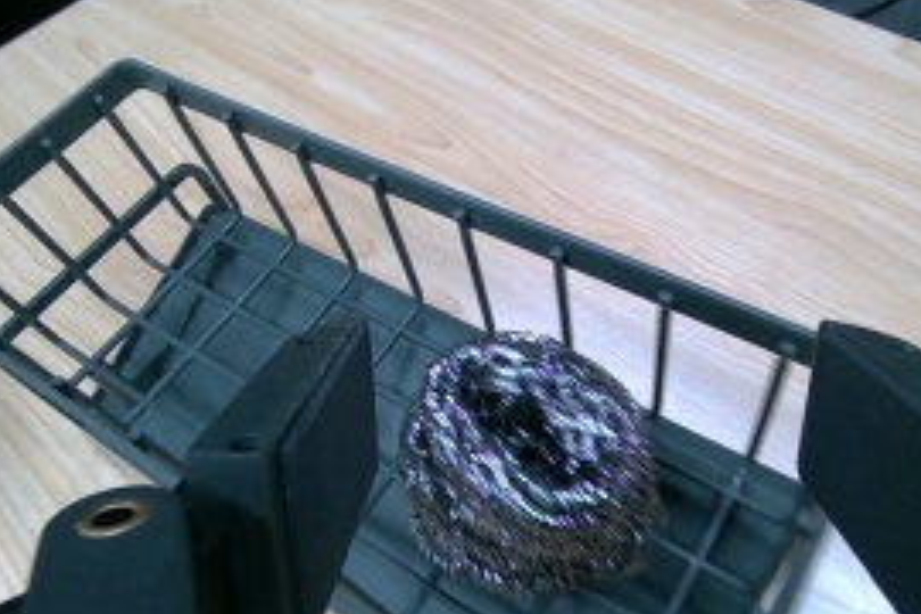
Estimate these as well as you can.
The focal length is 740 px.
### Tell me the distance from the viewpoint to the steel-wool scourer. Report lengths in millimetres. A rough figure will do.
142 millimeters

### Tell me how wide the steel-wool scourer is. Report lengths in millimetres. A rough figure will do.
53 millimeters

